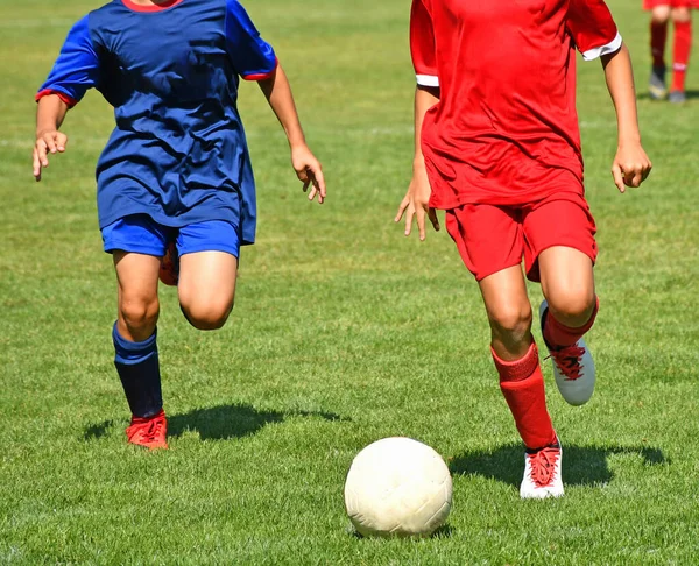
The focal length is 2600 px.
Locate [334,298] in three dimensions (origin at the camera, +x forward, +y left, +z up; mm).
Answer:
(18297, 102, -111)

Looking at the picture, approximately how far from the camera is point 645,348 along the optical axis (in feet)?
50.4

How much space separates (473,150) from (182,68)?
1.91 meters

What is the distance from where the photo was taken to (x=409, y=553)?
29.2 ft

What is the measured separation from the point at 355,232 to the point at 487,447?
10846mm

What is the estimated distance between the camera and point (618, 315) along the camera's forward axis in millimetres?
17078

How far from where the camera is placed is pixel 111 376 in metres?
14.9

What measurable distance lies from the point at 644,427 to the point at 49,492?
3114mm

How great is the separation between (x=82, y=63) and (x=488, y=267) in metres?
2.59

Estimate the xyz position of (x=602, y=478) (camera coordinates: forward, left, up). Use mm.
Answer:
(10805, -1053, -811)

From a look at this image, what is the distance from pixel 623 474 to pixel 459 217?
4.85 feet

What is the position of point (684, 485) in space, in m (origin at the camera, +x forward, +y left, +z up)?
(10.53, -1.36, -0.82)

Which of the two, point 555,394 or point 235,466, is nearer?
point 235,466

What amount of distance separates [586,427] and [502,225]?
8.58ft

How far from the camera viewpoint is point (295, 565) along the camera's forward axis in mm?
8758

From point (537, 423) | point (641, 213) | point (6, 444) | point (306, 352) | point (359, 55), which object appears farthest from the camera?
point (359, 55)

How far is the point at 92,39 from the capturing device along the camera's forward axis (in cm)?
1167

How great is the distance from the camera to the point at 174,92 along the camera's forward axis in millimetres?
11680

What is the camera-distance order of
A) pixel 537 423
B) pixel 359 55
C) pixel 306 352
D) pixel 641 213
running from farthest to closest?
1. pixel 359 55
2. pixel 641 213
3. pixel 306 352
4. pixel 537 423

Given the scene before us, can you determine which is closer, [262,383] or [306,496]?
[306,496]

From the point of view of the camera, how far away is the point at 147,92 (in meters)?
11.7

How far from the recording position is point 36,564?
351 inches

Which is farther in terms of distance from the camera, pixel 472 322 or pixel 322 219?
pixel 322 219
